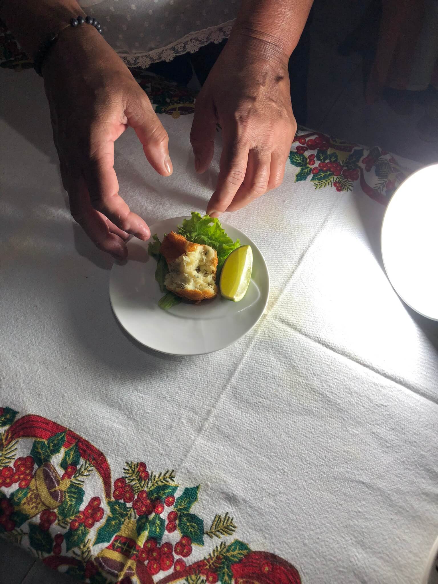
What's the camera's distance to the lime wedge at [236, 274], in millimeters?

Its depth is about 440 millimeters.

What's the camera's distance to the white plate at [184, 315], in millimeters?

Its depth is about 440 millimeters.

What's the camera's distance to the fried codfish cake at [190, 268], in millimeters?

Its depth is about 446 millimeters.

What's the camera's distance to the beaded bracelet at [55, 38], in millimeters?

Its depth is about 462 millimeters.

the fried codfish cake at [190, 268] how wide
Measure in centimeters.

Just about 5.6 centimeters.

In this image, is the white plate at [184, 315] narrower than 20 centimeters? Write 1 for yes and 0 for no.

1

